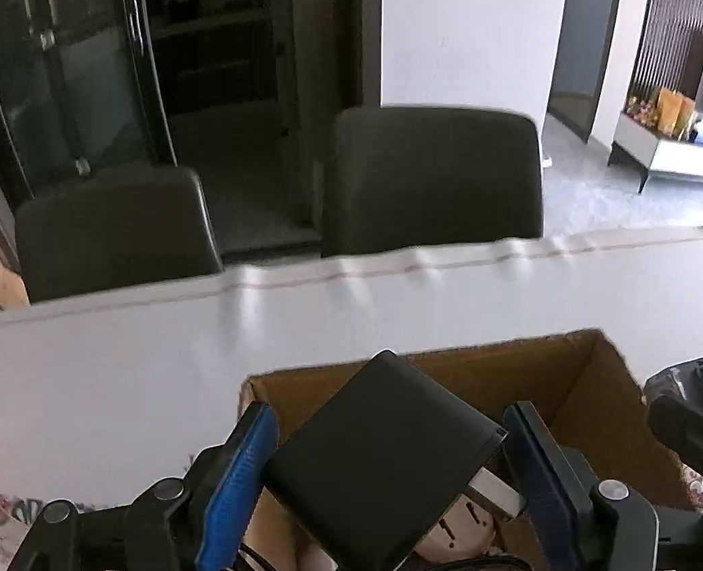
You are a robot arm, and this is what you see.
- Say whether the black power adapter at 379,465 is located less than 20 centimetres from the camera that shot this. (yes/no)
= yes
- For this image, is the camera closer to point 360,97 or not, when compared with point 95,332? (yes/no)
= no
- For the log: distance between the black power adapter at 379,465 and point 137,370? [centimetres] Just the number.
= 42
- What's the distance between point 95,332 and point 280,229? [centimetres] Just the number.
= 137
- Straight-line distance, point 444,446 to point 542,115? [centimetres] Just the number.
= 153
